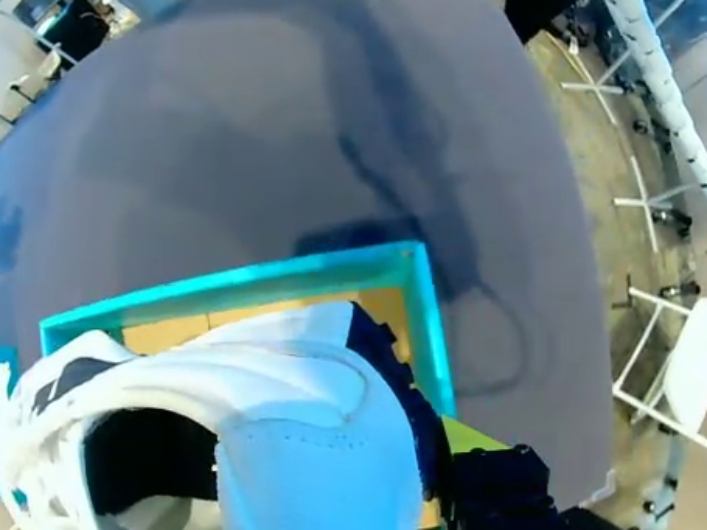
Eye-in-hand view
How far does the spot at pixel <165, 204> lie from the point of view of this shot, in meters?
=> About 0.369 m
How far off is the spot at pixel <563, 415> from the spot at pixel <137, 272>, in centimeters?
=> About 54.7 cm
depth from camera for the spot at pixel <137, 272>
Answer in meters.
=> About 0.359 m
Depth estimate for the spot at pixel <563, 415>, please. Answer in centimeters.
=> About 28.9 cm
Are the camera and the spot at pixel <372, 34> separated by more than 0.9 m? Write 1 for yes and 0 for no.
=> 0
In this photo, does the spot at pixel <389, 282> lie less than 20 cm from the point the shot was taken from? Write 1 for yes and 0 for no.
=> 0
